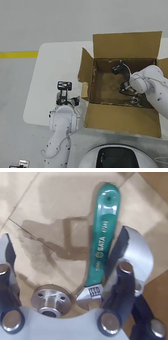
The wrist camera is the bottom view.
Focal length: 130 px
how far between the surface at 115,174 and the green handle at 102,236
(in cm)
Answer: 5.6
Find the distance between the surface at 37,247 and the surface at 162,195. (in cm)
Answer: 13.3
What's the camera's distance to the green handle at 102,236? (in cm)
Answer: 12.6
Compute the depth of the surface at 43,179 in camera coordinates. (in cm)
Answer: 10.4
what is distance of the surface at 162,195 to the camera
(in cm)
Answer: 11.2
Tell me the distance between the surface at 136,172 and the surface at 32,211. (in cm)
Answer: 10.3
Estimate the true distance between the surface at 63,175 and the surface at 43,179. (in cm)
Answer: 1.8
